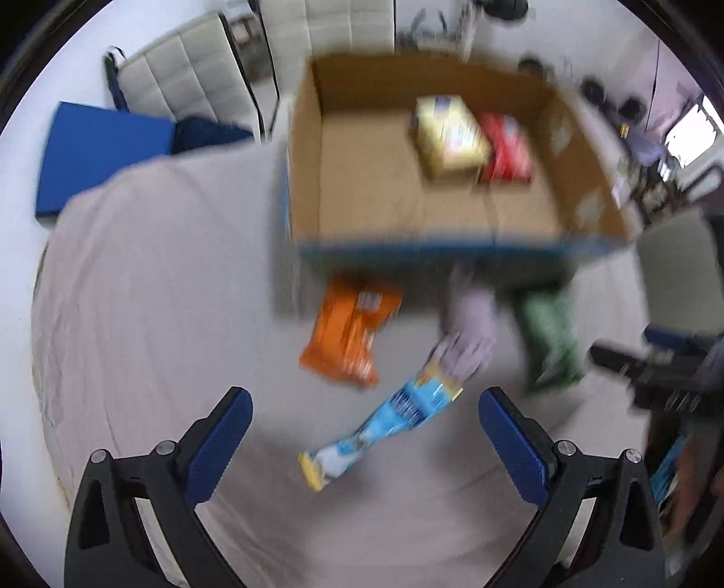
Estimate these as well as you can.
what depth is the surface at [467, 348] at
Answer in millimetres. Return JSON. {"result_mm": 251}
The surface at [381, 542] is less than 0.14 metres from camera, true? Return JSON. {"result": false}
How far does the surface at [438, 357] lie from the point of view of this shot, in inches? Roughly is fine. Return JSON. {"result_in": 10}
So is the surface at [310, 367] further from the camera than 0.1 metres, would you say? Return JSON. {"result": true}
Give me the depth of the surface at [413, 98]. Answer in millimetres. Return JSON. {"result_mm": 286}
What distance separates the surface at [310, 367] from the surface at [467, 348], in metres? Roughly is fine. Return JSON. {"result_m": 0.16}
